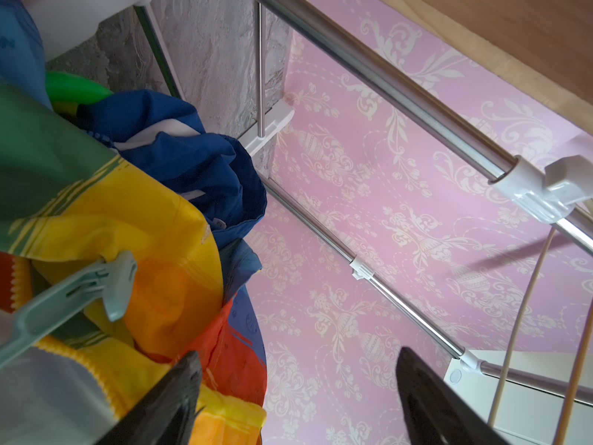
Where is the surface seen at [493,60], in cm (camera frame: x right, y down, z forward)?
(14.1, -10.9, 17.5)

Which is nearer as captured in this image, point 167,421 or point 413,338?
point 167,421

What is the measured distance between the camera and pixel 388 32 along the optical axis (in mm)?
415

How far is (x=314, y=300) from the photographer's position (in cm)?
92.3

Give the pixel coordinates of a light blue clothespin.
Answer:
[74, 285]

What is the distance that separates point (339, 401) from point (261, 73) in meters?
0.905

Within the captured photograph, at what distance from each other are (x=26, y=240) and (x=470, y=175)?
608 mm

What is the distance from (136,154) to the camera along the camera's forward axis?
19.7 cm

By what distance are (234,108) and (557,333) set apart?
2.937ft

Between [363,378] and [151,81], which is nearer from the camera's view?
[151,81]

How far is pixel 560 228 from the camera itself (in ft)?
0.633

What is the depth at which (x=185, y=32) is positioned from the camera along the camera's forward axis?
1.023ft

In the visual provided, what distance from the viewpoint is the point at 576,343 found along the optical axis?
22.88 inches

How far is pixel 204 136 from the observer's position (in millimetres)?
261

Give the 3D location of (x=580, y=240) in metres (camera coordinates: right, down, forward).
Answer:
(0.221, 0.013, 0.190)

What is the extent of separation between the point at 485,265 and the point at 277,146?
0.672m

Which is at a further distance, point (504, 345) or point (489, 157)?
point (504, 345)

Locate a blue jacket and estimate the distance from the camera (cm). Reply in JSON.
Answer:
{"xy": [185, 158], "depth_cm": 24.2}

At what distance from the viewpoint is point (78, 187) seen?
5.45 inches
